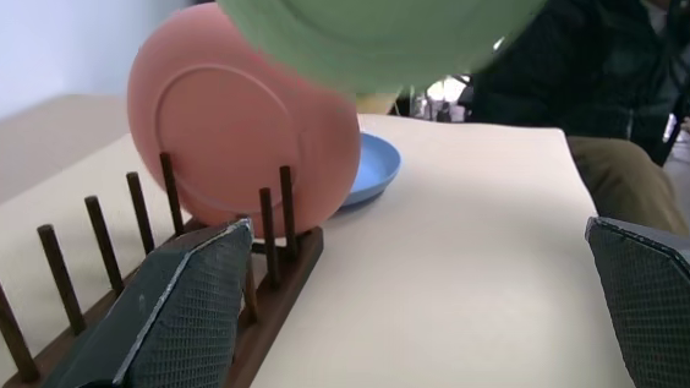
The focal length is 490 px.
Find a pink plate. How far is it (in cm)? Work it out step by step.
Position in the image: (233, 116)
Edge pixels: (135, 60), (339, 206)
Size in pixels = sqrt((339 - 135)^2 + (206 - 60)^2) = 251 px
Actual size ≈ 18.0 cm
Depth = focal length * actual size / size in pixels = 490 * 18.0 / 251 = 35.1 cm
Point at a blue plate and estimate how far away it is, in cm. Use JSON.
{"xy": [379, 163], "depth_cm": 55.9}
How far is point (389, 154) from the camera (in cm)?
55.9
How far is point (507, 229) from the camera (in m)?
0.453
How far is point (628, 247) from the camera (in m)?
0.086
